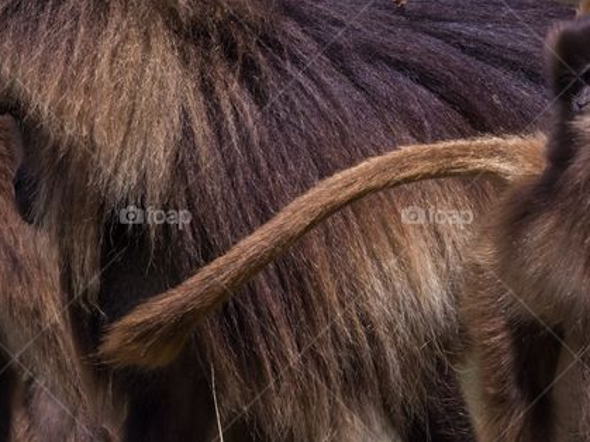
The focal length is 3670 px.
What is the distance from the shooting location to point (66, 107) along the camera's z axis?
969 centimetres

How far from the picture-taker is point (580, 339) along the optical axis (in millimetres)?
8708

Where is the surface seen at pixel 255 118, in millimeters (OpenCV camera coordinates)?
(-108, -279, 10018)

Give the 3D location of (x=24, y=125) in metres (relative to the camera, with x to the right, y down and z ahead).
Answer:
(-0.74, -0.26, 10.08)

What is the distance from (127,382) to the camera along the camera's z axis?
1003 centimetres

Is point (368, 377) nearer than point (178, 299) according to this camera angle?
No

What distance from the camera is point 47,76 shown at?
975cm

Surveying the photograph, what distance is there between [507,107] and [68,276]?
155 centimetres

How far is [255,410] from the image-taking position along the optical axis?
1014 centimetres

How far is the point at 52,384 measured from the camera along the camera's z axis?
34.4ft

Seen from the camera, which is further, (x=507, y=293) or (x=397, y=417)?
(x=397, y=417)

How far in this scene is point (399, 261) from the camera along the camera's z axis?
1038 cm

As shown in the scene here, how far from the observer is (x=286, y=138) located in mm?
10062

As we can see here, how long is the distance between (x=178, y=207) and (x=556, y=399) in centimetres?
118

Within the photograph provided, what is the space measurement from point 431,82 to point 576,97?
2200 mm

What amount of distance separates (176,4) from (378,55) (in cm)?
88

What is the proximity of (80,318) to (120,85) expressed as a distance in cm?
74

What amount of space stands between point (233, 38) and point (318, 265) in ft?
2.25

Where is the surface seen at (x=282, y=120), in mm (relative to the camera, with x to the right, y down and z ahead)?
(-35, -277, 10102)

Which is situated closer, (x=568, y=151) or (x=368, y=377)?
(x=568, y=151)

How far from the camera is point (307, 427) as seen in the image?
407 inches
